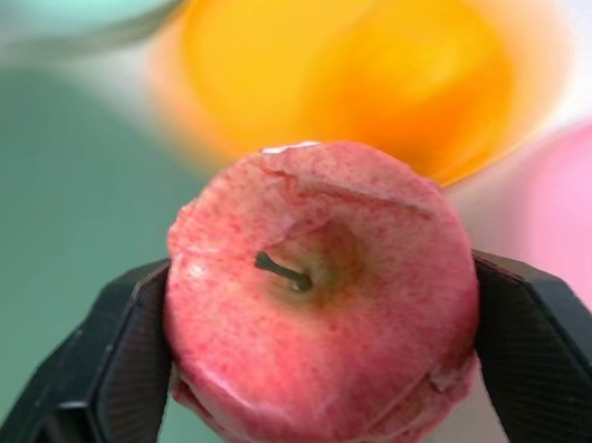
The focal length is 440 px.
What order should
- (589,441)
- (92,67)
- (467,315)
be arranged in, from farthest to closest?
(92,67), (467,315), (589,441)

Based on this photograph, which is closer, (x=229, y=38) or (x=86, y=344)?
(x=86, y=344)

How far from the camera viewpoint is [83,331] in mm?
65

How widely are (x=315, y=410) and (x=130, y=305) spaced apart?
35 millimetres

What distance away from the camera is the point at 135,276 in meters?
0.081

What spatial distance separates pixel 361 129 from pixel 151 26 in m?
0.145

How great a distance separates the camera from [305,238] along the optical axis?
3.52 inches

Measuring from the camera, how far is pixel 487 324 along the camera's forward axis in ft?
0.276

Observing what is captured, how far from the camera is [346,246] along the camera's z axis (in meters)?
0.088

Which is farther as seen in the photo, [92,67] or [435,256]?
[92,67]

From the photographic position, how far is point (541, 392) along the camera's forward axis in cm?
6.9

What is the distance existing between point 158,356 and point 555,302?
6.7cm

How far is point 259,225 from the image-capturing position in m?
0.090

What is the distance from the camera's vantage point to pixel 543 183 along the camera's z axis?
200mm

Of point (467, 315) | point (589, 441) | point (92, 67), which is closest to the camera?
point (589, 441)

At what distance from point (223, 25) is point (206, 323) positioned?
0.765ft

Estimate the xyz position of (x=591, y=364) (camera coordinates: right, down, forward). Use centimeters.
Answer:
(4.0, 2.0, 6.1)

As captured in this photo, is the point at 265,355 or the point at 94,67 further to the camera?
the point at 94,67

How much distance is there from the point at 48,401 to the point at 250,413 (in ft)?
0.100

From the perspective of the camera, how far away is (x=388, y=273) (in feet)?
0.276

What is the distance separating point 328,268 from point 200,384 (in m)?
0.033

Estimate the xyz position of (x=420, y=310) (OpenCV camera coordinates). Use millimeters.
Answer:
(22, 16, 80)

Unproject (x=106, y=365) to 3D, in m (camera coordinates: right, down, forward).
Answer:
(-0.027, 0.020, 0.060)
